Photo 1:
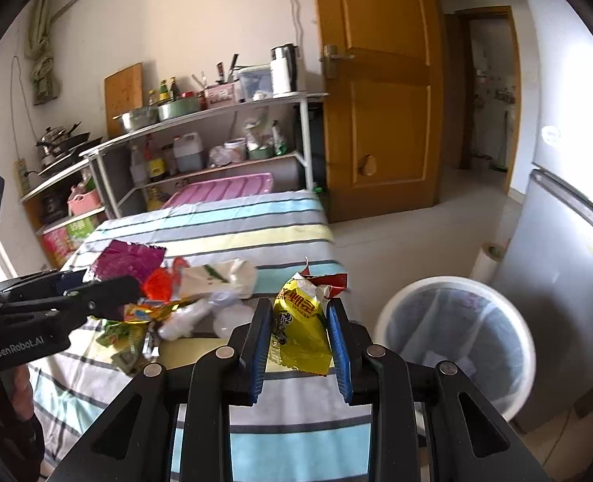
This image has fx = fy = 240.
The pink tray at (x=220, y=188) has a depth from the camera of 45.0 inches.
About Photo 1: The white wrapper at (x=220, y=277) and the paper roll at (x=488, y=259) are 33.8 inches apart.
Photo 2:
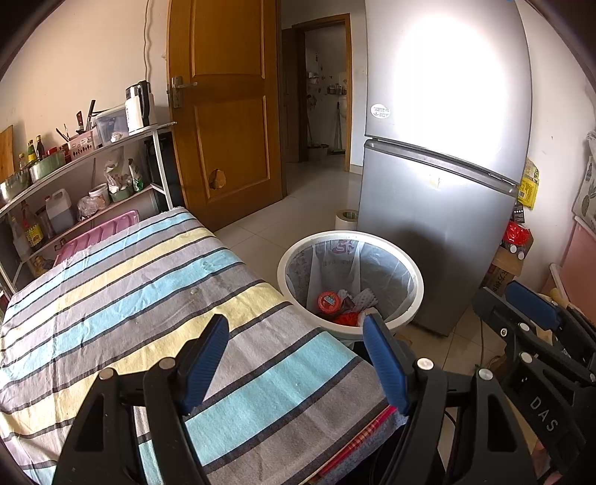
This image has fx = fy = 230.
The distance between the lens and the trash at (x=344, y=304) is 18.1 inches.
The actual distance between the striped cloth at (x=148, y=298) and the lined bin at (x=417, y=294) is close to 15.3 inches.
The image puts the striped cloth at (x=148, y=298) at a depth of 10.3 inches.
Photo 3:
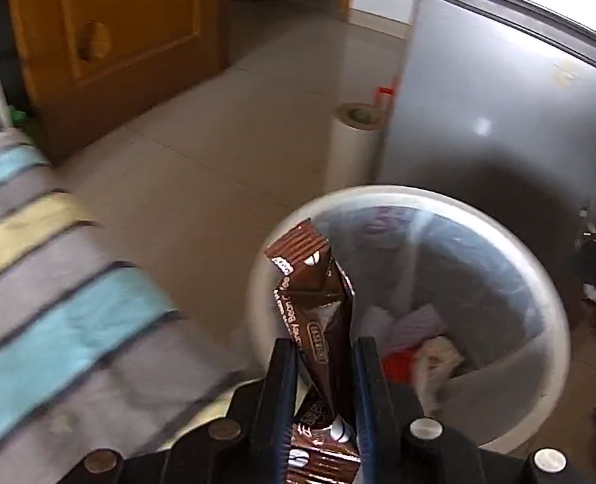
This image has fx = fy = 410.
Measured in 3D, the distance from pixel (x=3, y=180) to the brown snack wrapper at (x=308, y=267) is 11.8 inches.
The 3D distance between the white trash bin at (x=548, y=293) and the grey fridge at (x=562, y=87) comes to 12.7 inches.
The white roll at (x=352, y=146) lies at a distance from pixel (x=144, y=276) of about 28.3 inches.
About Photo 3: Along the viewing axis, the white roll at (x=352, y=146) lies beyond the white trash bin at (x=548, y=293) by 23.5 inches.
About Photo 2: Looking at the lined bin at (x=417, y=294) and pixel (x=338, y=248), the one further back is pixel (x=338, y=248).
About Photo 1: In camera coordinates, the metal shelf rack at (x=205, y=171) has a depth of 49.1 inches.
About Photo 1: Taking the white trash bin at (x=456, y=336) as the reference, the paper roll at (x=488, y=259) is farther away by 12.9 inches.
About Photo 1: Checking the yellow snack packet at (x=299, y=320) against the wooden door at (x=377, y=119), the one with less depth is the yellow snack packet.
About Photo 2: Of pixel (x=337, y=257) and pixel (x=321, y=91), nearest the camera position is pixel (x=337, y=257).
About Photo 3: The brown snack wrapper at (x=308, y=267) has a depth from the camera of 5.2 inches.
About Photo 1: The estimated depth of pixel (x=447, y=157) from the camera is 88.4 inches.
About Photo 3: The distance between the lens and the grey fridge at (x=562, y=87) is 17.1 inches.
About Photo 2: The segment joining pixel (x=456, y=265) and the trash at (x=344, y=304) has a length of 16.1 inches.
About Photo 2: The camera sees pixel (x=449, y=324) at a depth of 26.3 inches.
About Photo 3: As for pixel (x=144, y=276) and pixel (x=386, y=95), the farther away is pixel (x=386, y=95).
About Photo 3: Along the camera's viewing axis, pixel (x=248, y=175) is 44.2 inches out.
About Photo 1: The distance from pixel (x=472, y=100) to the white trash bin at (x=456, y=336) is 114.6 inches.
